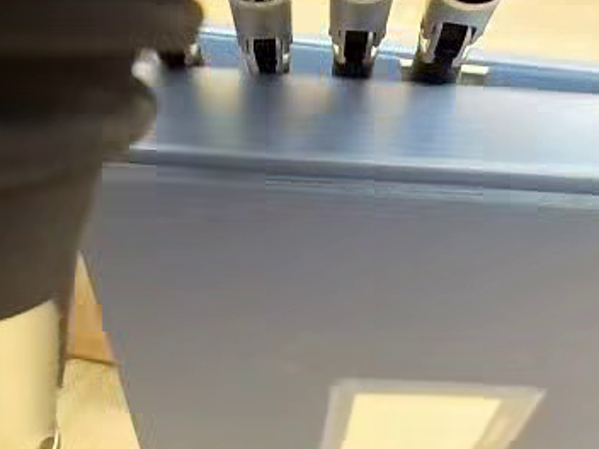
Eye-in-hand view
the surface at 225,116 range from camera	11.7 cm
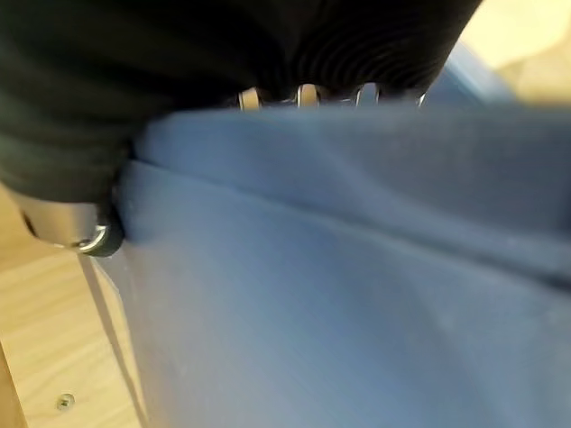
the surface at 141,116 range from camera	7.1 cm
